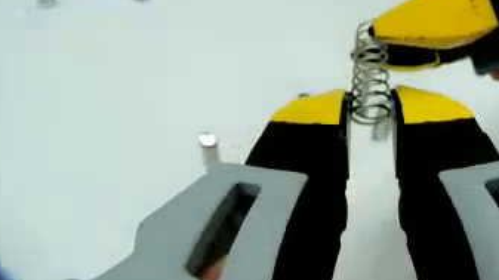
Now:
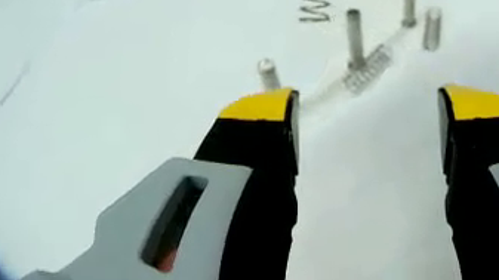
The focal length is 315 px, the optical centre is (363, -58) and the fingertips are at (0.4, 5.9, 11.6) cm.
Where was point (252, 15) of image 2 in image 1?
[202, 73]
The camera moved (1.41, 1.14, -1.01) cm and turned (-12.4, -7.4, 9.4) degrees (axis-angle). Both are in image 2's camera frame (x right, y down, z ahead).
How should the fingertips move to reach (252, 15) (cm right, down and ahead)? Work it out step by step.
Match in image 1: (202, 73)
Lens distortion: too large to triangulate
Depth: about 33.5 cm
Right of the camera: about -12.6 cm
Down from the camera: about 8.3 cm
Offset = (right, down, depth) - fingertips = (-12.6, 8.3, 33.5) - (0.4, 5.9, 11.6) = (-13.0, 2.4, 21.9) cm
Would closing now pinch that exact spot? no
